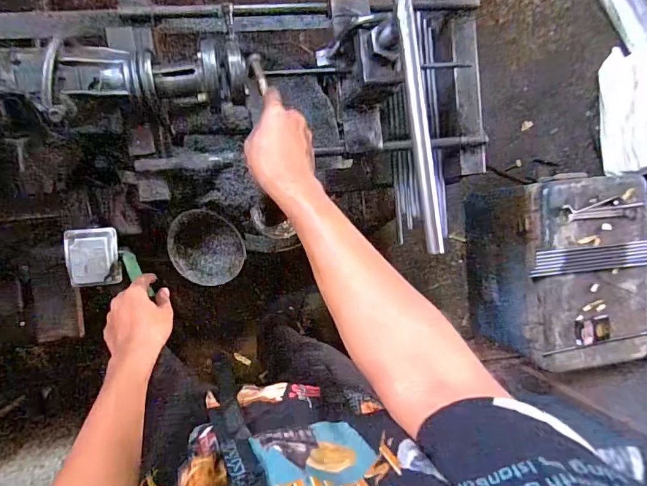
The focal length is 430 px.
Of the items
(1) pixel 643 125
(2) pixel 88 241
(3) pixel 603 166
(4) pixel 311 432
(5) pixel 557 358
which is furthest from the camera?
(3) pixel 603 166

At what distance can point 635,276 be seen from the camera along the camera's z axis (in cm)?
117.6

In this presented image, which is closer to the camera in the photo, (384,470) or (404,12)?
(384,470)

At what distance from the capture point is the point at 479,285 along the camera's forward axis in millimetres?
1425

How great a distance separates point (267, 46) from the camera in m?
1.080

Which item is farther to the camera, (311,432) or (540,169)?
(540,169)

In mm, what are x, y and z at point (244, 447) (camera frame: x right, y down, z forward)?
(-70, 178, 369)

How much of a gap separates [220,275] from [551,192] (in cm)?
86.5

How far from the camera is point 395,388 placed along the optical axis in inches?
13.53

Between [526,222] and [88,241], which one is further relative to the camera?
[526,222]

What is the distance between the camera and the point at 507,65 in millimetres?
1534

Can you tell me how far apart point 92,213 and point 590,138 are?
1616 mm

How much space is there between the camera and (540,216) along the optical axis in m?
1.113

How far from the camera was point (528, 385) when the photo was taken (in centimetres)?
128.1

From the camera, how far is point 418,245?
1.499 m

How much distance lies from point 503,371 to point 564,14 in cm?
123.0

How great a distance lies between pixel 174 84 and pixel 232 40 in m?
0.093

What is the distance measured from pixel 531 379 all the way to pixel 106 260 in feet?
3.863

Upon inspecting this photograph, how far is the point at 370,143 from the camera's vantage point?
0.630 m

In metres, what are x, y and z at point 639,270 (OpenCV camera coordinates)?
(0.819, 0.072, 1.174)

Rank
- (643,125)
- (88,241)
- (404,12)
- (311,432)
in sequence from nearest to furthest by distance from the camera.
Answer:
(311,432), (404,12), (88,241), (643,125)

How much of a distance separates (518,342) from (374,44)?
103.0 cm

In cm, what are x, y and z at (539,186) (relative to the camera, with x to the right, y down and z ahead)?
(54.9, -14.4, 113.8)
